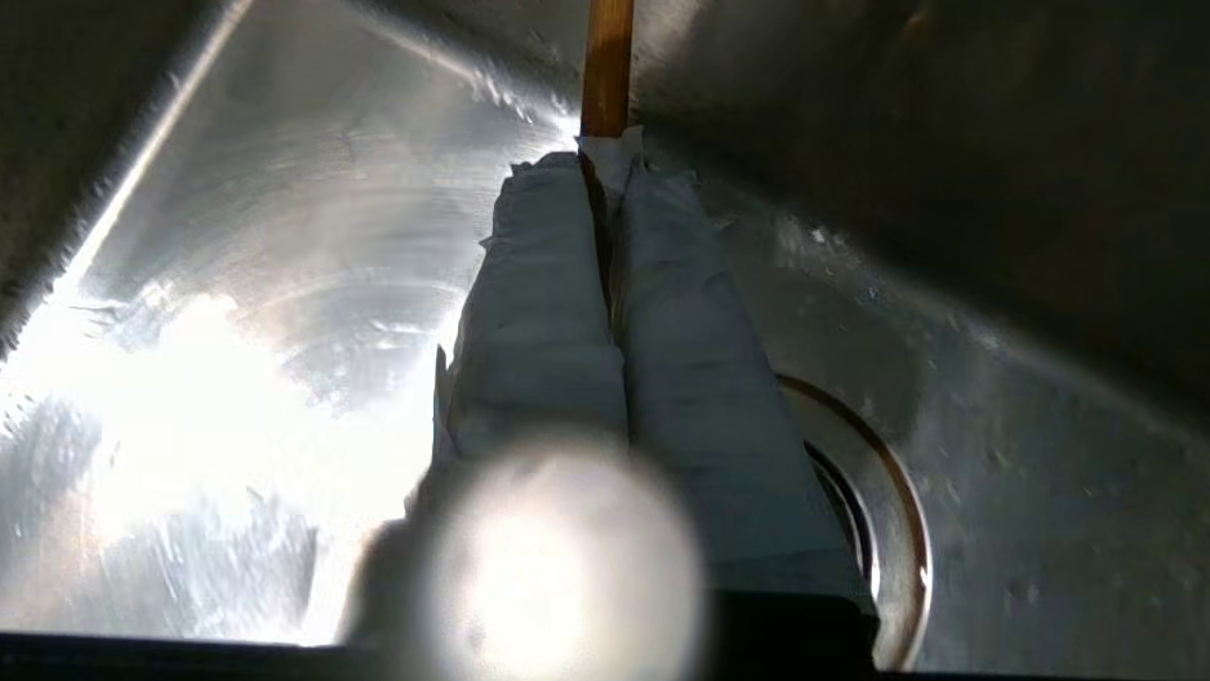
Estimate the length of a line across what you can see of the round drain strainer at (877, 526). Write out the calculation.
Physical size ~ 7.9 cm
Opposite edges: (834, 397), (918, 645)
Apparent size = sqrt((918 - 834)**2 + (645 - 397)**2) = 262 px
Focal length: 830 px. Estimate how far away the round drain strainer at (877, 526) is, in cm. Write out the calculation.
Distance from the camera = focal length * physical size / apparent size = 830 * 7.9 / 262 = 25.0 cm
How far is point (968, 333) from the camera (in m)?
0.27
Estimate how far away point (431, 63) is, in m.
0.28
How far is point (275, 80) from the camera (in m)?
0.28
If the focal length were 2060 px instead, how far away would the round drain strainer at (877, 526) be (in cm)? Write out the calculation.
Distance from the camera = focal length * physical size / apparent size = 2060 * 7.9 / 262 = 62.1 cm
